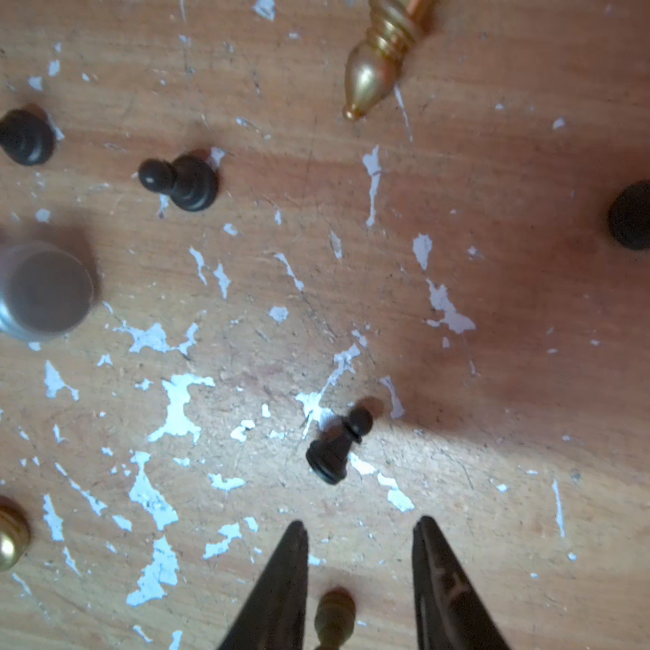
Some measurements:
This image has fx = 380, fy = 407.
Assuming x increases rightward, does the black pawn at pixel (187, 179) have a larger x-coordinate than the image's centre pixel?
Answer: no
To keep the black pawn in the shot while discarding one half, right or left, which half goes?
Answer: right
